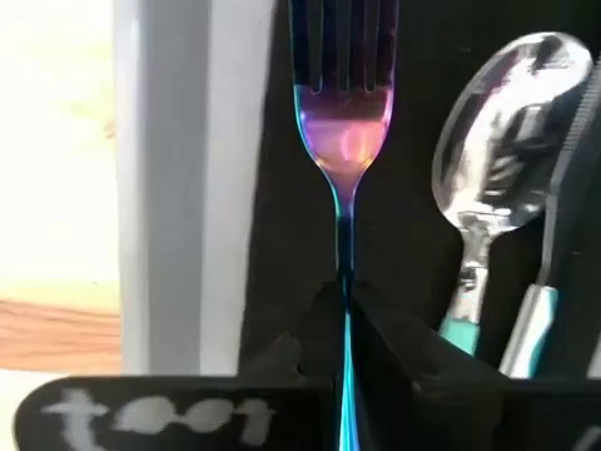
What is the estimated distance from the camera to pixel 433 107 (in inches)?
4.87

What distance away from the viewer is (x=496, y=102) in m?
0.11

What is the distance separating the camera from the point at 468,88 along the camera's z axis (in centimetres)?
11.5

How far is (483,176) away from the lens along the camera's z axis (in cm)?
11.9

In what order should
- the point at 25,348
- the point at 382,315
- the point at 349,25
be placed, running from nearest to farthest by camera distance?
the point at 382,315
the point at 349,25
the point at 25,348

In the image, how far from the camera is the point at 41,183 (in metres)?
0.15

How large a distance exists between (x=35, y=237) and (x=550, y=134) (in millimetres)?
183

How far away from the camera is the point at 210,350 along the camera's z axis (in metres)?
0.15

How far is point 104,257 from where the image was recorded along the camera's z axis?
0.514ft

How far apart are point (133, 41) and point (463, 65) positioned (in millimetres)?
96

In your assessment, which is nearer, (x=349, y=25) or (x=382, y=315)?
(x=382, y=315)

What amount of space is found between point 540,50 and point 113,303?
0.554 ft

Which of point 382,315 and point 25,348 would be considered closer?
point 382,315

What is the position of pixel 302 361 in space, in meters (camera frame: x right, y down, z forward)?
(0.000, 0.022, 0.064)

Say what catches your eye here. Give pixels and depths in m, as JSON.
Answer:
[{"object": "knife", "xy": [526, 337], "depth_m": 0.131}]

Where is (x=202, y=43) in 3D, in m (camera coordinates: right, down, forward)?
(-0.030, -0.056, 0.126)

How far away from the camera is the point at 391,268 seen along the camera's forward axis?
0.446ft

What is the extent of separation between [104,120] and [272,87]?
61mm
